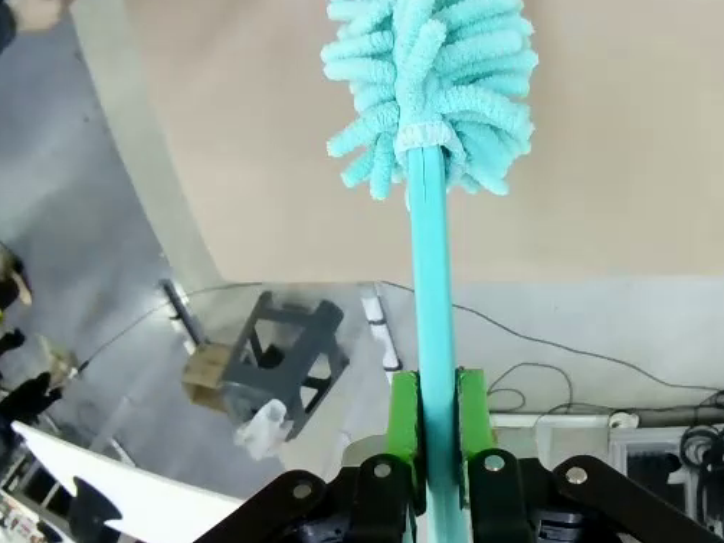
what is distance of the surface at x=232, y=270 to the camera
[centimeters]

60.3cm.

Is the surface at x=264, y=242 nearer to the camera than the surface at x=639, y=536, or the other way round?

The surface at x=639, y=536.

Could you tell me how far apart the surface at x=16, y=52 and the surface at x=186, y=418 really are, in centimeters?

197.1cm.

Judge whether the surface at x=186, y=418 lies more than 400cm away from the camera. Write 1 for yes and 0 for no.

0

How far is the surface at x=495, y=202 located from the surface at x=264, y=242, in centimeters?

25.3cm.

